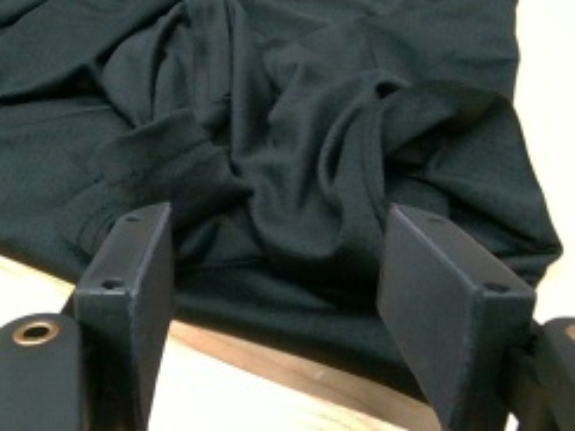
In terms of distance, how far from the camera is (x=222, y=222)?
0.557 ft

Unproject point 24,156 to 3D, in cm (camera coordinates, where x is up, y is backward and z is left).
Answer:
(2.5, -20.2, 10.9)

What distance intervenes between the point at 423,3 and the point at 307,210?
0.562ft

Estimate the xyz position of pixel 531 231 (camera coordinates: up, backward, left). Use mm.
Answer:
(-6, -177, -79)

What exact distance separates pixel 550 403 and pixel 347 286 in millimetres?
97

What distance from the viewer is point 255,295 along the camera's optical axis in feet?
0.539

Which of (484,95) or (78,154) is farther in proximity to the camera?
(78,154)

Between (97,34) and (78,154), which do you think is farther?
(97,34)

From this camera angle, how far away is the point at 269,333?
158mm

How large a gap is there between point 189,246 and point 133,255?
0.275 ft

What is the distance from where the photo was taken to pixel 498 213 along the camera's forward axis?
180 millimetres

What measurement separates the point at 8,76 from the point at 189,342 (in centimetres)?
17.0

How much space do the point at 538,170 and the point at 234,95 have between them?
12.1 cm

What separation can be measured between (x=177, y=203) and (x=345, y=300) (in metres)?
0.060

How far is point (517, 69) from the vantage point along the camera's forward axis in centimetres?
24.3

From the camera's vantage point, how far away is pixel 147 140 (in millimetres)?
147

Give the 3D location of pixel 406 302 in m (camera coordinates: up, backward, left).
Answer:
(-0.016, -0.095, -0.021)

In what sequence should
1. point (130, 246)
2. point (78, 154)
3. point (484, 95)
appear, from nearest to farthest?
point (130, 246) < point (484, 95) < point (78, 154)

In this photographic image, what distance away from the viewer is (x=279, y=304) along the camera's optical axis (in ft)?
0.533

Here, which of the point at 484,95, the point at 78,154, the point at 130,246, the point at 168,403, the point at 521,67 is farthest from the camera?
the point at 521,67

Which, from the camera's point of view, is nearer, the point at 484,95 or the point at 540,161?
the point at 484,95

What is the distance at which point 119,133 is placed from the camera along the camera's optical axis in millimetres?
214

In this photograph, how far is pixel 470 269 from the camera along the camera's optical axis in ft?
0.264
